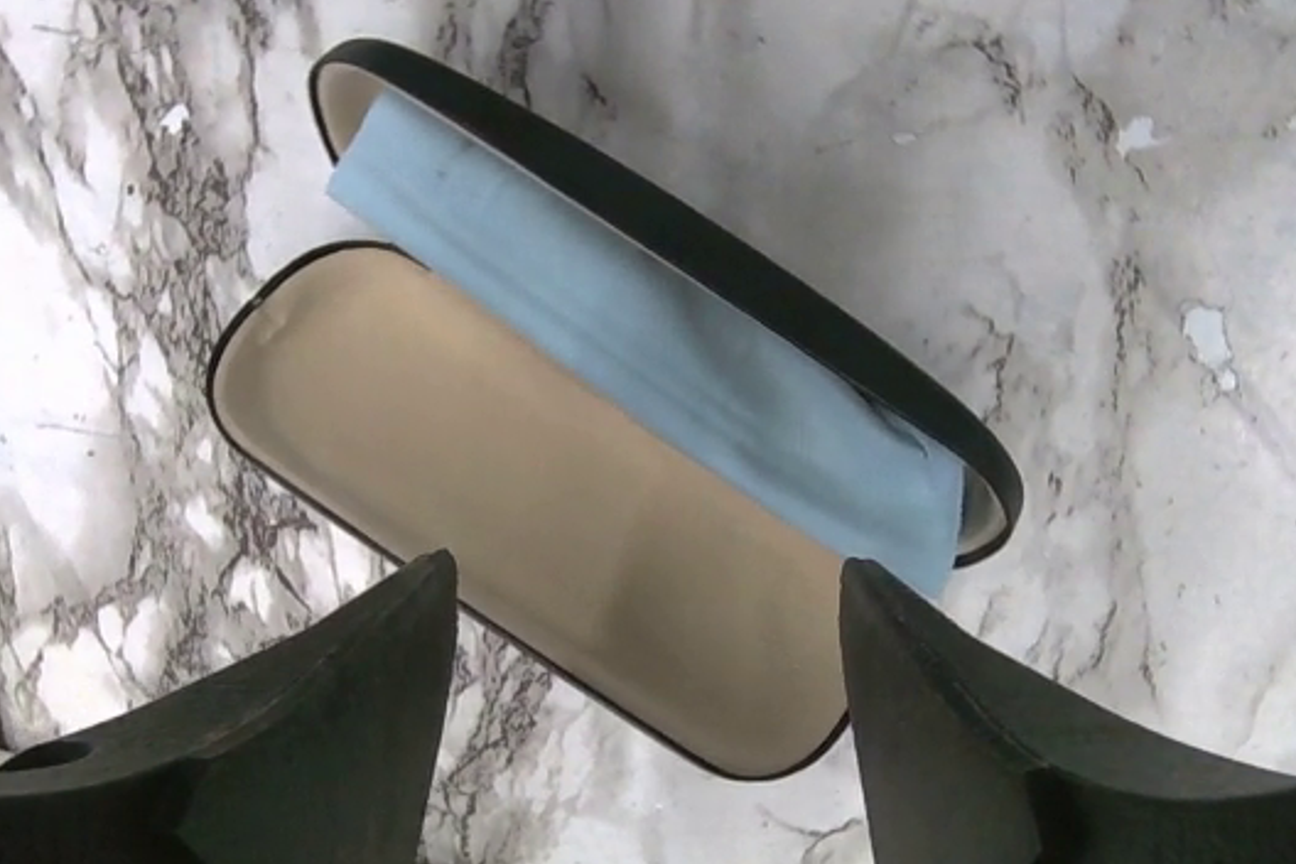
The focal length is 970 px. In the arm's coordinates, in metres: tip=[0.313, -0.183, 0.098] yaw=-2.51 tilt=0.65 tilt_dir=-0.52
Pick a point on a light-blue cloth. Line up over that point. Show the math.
Light-blue cloth: pixel (700, 374)
Going straight down, the gripper lands at: (720, 495)
Gap right in the image ~ -0.004 m
Gap up in the image ~ 0.024 m
Image right, in the arm's axes = (cos(yaw), sin(yaw)) = (cos(-2.51), sin(-2.51)) = (-0.807, -0.590)
Image up, in the arm's axes = (-sin(yaw), cos(yaw)) = (0.590, -0.807)
Move = gap right * image right + gap up * image up = -0.004 * (-0.807, -0.590) + 0.024 * (0.590, -0.807) = (0.017, -0.017) m
Goal = tip + move = (0.313, -0.183) + (0.017, -0.017) = (0.330, -0.200) m
Distance to move = sqrt(0.017**2 + (-0.017)**2) = 0.024 m
Lined up to begin with (within 0.02 m)? 0.024 >= 0.02, so no
